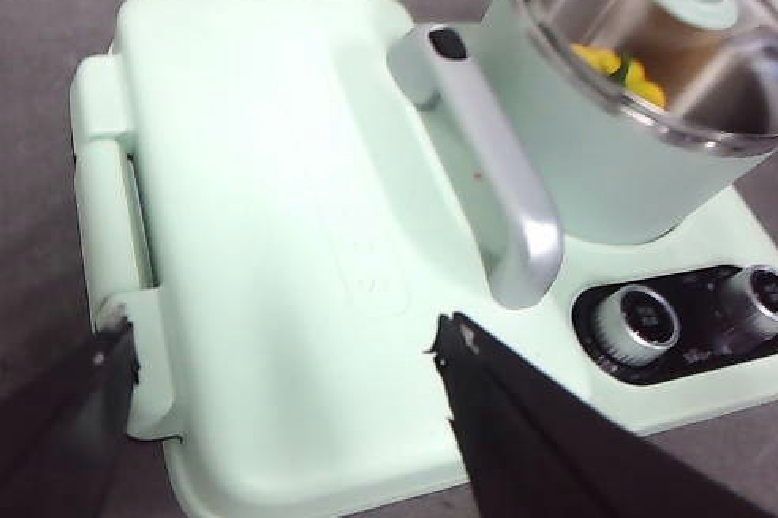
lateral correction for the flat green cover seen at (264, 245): Left.
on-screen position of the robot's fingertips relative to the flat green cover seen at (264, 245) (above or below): Below.
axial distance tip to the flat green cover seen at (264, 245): 15.7 cm.
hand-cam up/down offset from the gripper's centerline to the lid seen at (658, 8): Up by 2.1 cm.
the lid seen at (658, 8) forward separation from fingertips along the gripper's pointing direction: 24.3 cm.
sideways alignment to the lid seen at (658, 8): Right by 17.4 cm.
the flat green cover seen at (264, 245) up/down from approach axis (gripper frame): Down by 6.1 cm.
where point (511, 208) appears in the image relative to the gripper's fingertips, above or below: Above.
